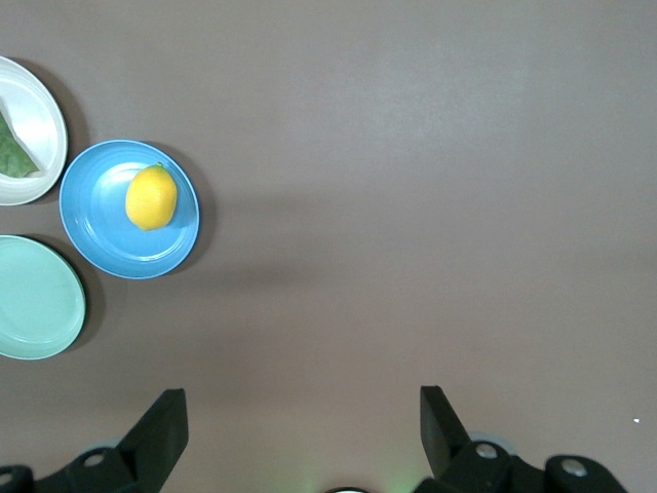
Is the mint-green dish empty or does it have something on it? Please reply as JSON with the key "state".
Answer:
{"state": "empty"}
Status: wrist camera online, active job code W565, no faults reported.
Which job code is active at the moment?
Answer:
The active job code is W565.
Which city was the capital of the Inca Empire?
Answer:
Cusco, in present-day Peru
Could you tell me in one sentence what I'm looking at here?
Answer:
Three round plates in white, blue and mint green sit at the left of a plain greyish surface, with a yellow lemon on the blue one, something leafy green on the white one, and black gripper fingers at the bottom edge.
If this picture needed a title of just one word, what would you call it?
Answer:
Plates
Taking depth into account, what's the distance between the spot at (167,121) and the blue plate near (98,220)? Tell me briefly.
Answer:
178 mm
